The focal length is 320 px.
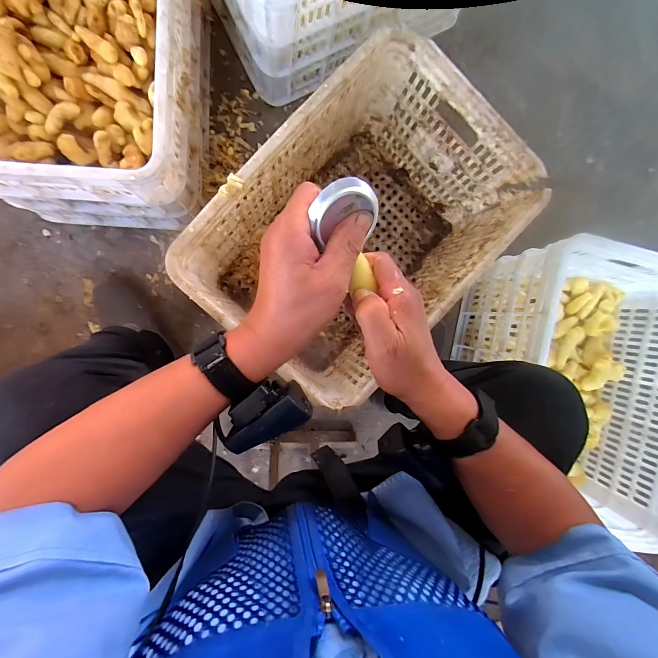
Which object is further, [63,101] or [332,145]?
[332,145]

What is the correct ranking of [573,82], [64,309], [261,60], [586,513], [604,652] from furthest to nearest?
[573,82], [64,309], [261,60], [586,513], [604,652]

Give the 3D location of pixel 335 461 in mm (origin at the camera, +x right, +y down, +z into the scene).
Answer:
(9, 177, 433)

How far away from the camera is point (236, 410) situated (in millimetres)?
244

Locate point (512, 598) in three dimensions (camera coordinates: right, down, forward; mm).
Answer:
(148, 218, 263)

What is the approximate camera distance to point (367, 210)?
0.809 ft

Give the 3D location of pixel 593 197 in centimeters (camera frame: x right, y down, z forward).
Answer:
(71.8, -35.8, 88.2)

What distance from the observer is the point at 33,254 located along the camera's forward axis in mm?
727

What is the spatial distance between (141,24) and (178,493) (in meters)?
0.680

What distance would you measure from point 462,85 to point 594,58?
537 millimetres

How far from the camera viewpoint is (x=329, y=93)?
47.0cm

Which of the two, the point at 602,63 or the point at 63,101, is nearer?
the point at 63,101

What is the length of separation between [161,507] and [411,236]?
2.363 feet

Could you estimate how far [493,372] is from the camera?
0.413m

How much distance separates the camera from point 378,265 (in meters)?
0.270

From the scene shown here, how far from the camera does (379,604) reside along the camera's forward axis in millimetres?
209

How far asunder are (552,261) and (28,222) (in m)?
1.033

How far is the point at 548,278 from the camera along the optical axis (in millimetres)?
554

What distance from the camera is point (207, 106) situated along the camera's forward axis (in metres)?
0.714

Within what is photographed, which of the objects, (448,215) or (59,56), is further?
(448,215)

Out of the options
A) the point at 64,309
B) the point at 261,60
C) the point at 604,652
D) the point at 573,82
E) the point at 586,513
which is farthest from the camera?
the point at 573,82

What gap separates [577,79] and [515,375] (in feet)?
2.762

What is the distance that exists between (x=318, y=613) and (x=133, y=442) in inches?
6.37
